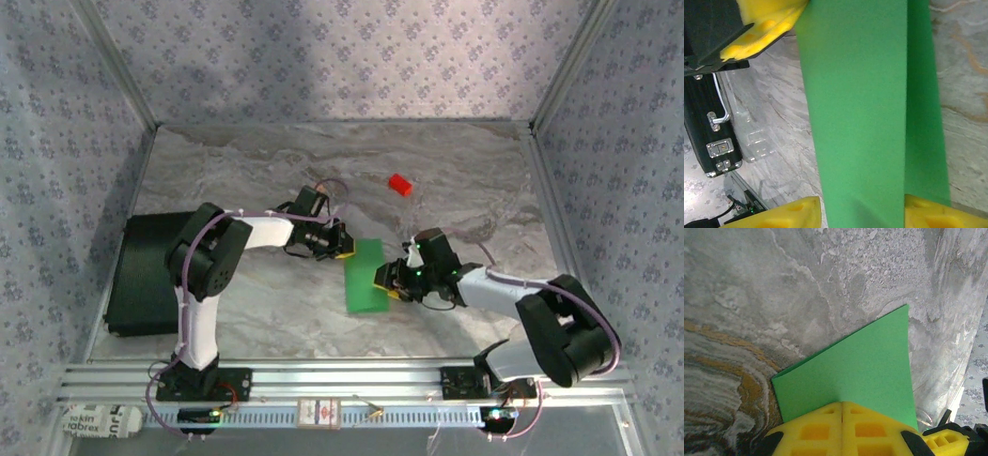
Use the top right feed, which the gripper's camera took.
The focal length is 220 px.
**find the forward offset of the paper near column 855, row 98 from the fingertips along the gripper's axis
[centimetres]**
Approximately 3.7 centimetres.

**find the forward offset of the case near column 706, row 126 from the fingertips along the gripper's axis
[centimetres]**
Approximately 28.4 centimetres.

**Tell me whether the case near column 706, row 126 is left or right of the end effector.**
Left.

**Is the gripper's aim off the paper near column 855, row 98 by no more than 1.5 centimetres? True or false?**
False.

